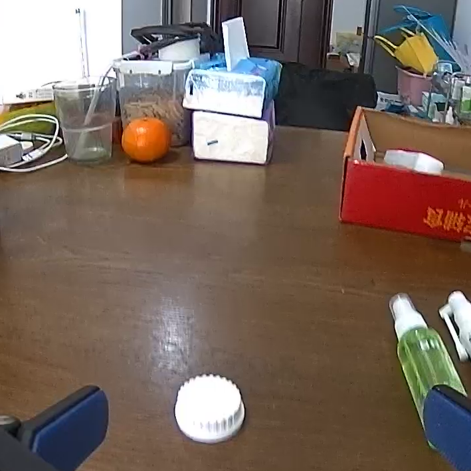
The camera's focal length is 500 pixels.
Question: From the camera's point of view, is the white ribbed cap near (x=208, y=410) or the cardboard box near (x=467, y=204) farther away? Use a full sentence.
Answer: Between the cardboard box near (x=467, y=204) and the white ribbed cap near (x=208, y=410), the one lying at greater depth is the cardboard box.

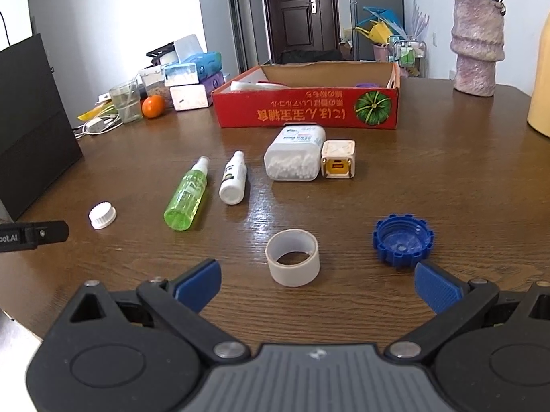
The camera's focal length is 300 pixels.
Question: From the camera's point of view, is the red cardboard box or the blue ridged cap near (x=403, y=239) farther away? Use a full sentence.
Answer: Between the blue ridged cap near (x=403, y=239) and the red cardboard box, the one lying at greater depth is the red cardboard box.

